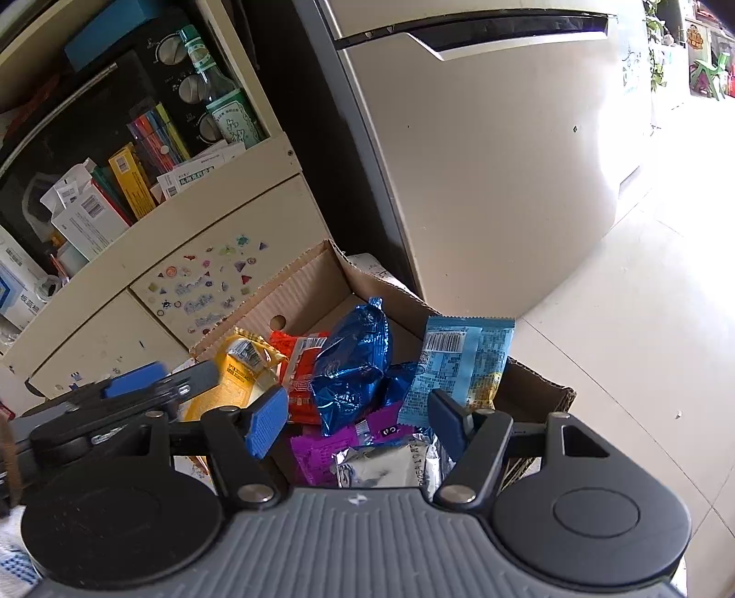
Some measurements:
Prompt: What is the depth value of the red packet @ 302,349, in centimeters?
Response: About 30 cm.

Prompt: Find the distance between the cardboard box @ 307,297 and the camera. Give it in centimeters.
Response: About 38 cm.

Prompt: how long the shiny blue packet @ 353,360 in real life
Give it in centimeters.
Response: About 10 cm.

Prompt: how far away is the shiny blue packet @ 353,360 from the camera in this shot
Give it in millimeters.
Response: About 221 mm.

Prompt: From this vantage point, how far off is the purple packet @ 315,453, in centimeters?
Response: About 23 cm.

